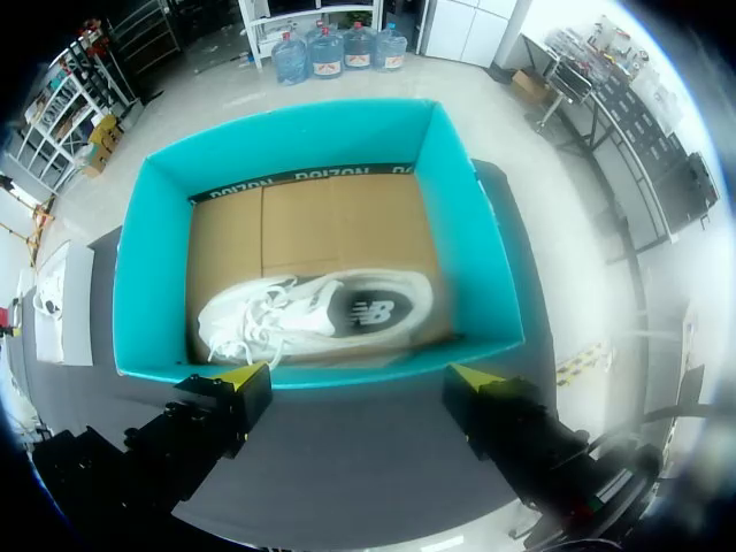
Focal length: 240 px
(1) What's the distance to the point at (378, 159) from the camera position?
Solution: Somewhere near 33.3 centimetres.
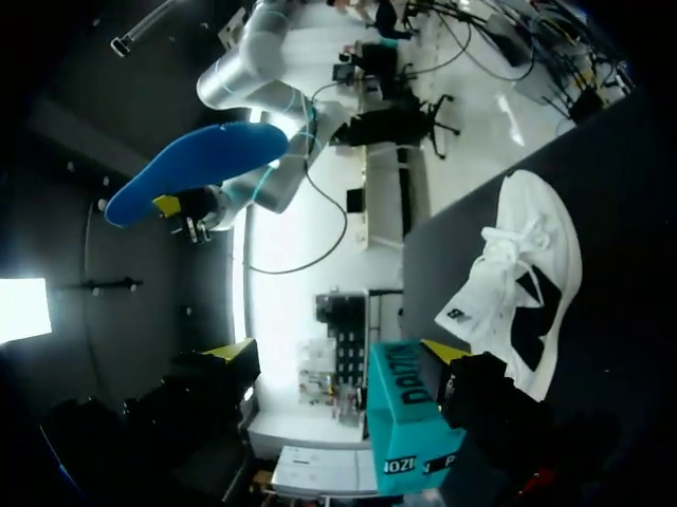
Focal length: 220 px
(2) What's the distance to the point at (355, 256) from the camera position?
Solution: Somewhere near 314.4 centimetres.
